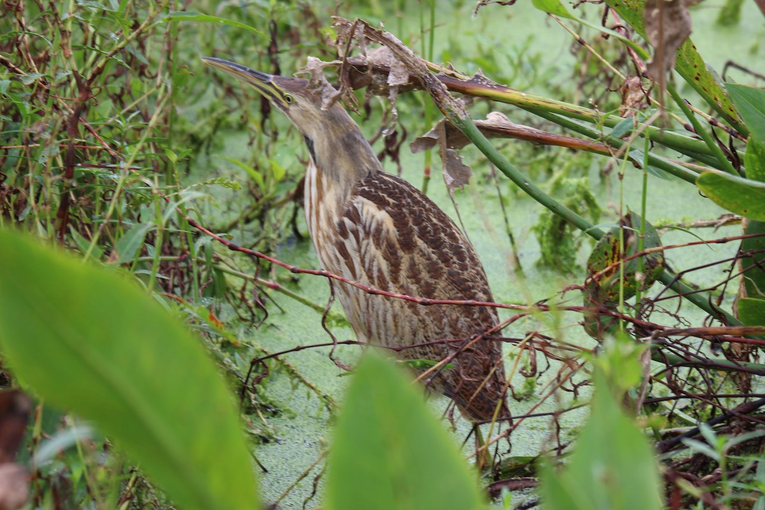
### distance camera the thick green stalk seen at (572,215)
Estimated at 1.51m.

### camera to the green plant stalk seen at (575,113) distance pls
1.54m, roughly.

